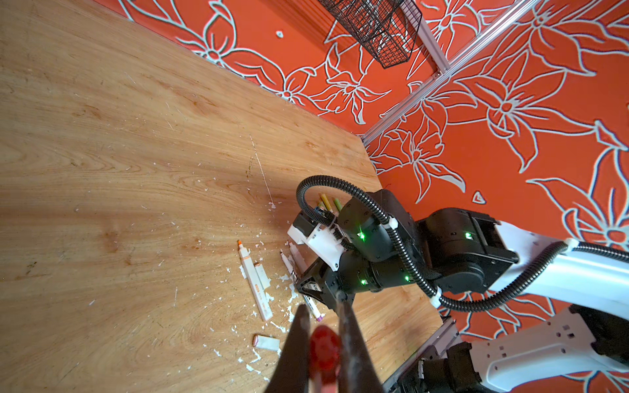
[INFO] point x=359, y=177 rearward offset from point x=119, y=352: 569 mm.
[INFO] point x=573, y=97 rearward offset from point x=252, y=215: 191 mm.
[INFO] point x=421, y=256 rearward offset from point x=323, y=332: 163 mm.
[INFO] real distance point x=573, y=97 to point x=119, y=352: 1045 mm.
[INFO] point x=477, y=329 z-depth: 702 mm.
